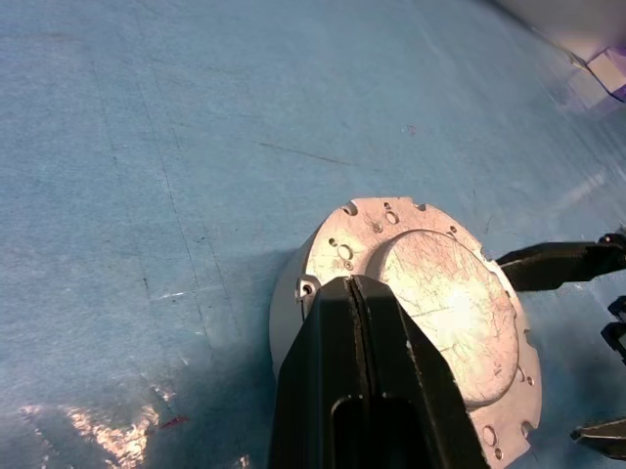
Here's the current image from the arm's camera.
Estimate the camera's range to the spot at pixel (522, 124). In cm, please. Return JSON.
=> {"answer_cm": 39.2}
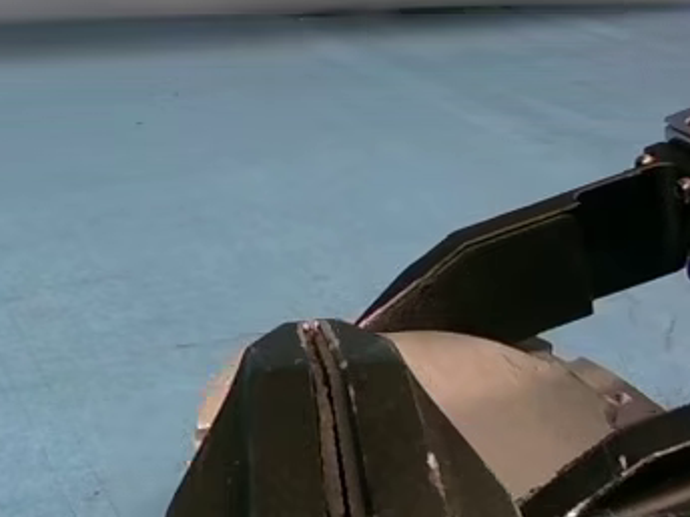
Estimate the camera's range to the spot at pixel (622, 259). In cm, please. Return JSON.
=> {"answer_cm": 15.7}
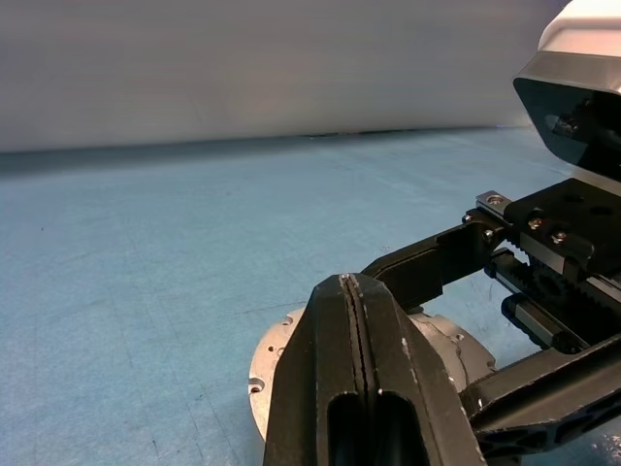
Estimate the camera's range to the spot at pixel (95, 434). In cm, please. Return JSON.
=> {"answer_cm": 14.9}
